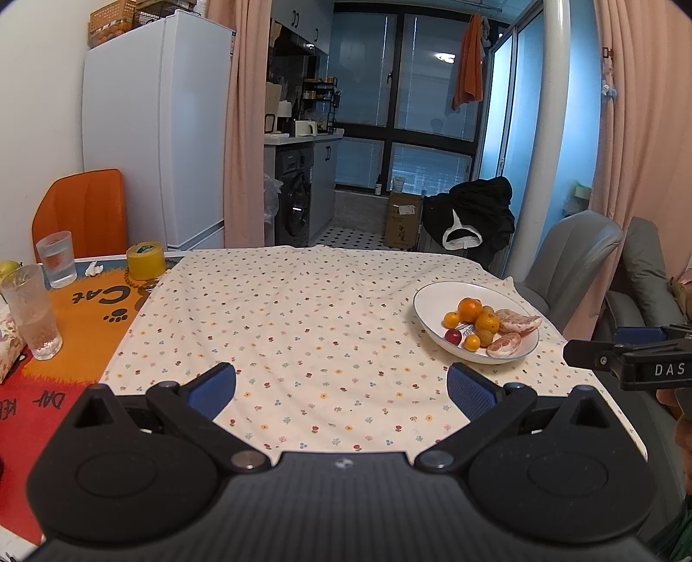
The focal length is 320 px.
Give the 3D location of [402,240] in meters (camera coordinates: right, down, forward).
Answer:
(0.500, -0.415, 2.683)

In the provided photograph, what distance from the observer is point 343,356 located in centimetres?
41.3

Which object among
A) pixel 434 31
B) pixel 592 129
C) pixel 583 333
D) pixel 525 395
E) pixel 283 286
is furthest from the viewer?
pixel 434 31

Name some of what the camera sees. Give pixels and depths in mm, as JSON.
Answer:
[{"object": "white plate", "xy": [428, 294], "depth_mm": 514}, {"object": "yellow tape roll", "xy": [145, 260], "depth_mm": 522}]

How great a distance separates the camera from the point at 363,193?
2940 mm

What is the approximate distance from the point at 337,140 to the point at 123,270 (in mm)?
2516

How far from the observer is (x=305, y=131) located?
1.990m

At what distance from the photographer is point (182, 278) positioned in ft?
1.703

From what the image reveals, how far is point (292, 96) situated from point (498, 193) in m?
2.120

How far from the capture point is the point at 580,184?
1.135m

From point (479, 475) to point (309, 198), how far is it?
2.340 m

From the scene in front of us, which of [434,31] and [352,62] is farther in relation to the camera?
[352,62]

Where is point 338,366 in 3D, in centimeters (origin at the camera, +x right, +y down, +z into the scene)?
(-0.6, 9.6, 39.7)

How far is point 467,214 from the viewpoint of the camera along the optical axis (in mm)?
1314

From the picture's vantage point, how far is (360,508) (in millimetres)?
45

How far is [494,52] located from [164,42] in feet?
7.949

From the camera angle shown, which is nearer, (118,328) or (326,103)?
(118,328)

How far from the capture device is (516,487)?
0.045 metres
